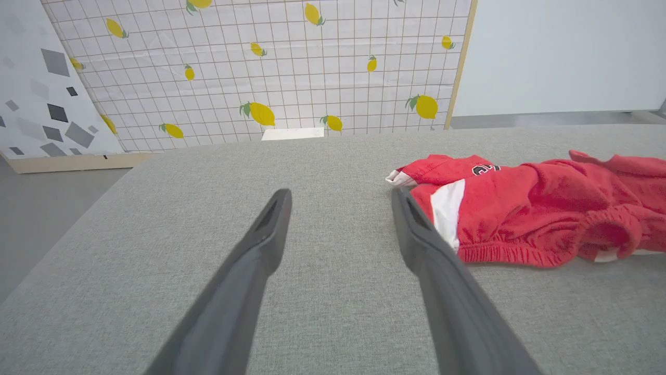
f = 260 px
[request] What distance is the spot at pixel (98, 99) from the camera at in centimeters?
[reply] 85.3 centimeters
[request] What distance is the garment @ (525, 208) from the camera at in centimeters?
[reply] 21.8 centimeters
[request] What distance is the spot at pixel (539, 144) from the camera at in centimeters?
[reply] 37.8 centimeters
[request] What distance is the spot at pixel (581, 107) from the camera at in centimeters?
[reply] 112.4 centimeters
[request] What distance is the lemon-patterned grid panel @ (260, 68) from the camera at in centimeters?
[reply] 81.4 centimeters
